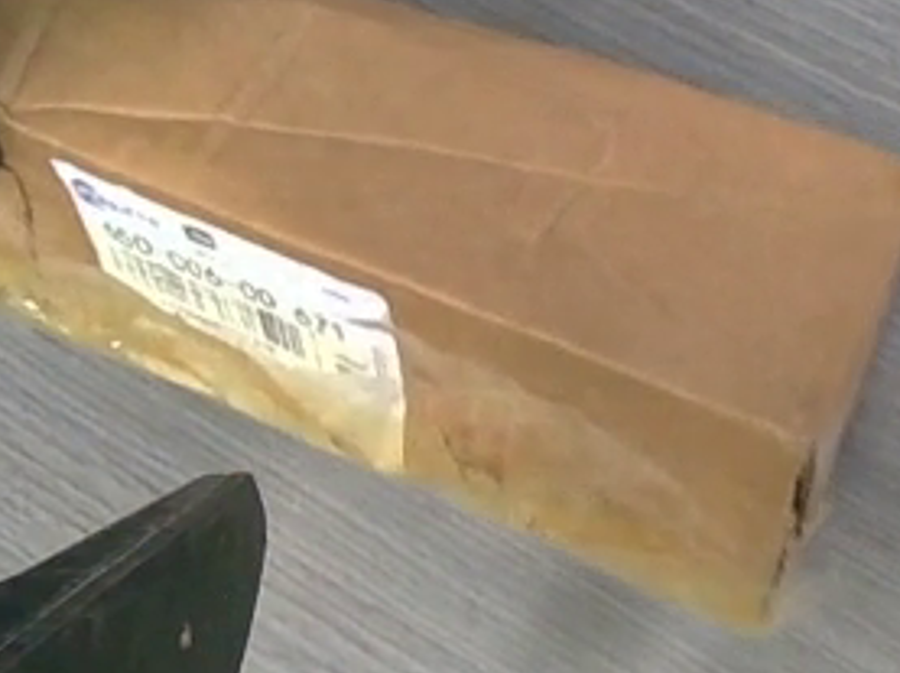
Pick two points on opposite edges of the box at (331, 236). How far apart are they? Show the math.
True size ~ 8.6 cm
Opposite edges: (268, 420), (409, 11)
Size in pixels = sqrt((409 - 268)**2 + (420 - 11)**2) = 433 px
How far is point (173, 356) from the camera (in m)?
0.264
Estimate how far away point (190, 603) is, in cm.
12.7
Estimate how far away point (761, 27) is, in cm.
31.9
